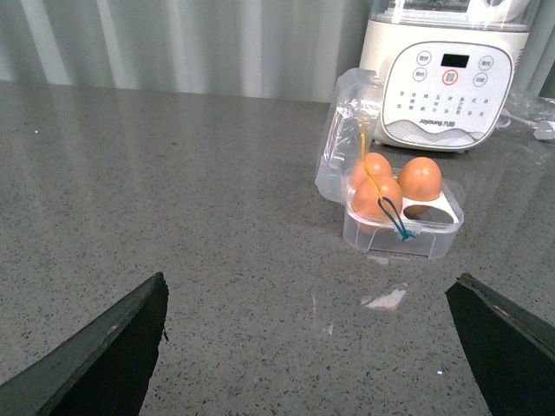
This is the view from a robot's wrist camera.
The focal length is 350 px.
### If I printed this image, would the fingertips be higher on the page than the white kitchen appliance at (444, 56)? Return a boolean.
false

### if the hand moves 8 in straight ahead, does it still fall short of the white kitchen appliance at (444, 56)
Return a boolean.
true

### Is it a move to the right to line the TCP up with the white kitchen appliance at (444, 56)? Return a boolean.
true

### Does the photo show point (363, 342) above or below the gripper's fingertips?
below

